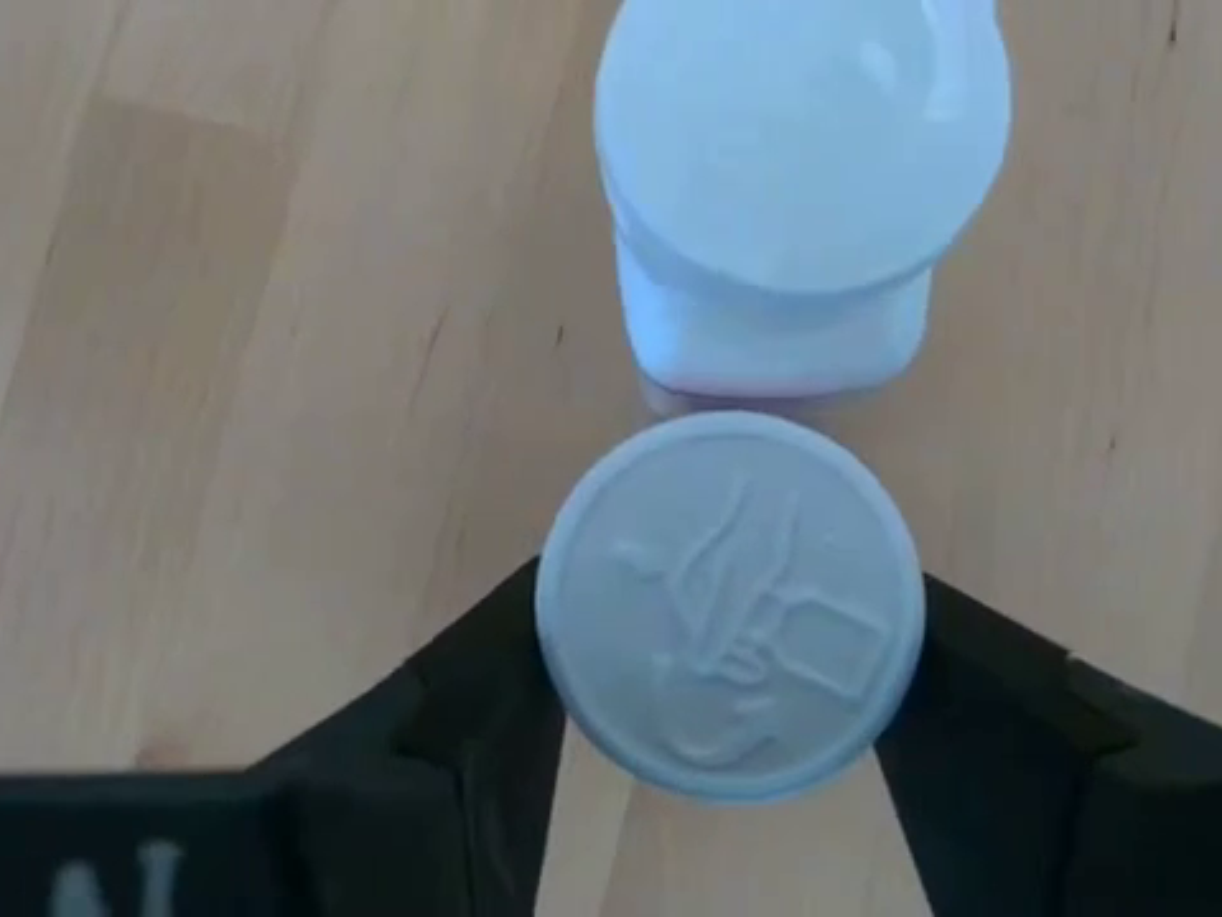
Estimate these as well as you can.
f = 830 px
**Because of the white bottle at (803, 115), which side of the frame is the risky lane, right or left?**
Right.

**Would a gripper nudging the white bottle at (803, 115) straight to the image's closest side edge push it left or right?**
Right.

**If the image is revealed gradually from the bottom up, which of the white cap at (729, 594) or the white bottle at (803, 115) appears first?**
The white cap.

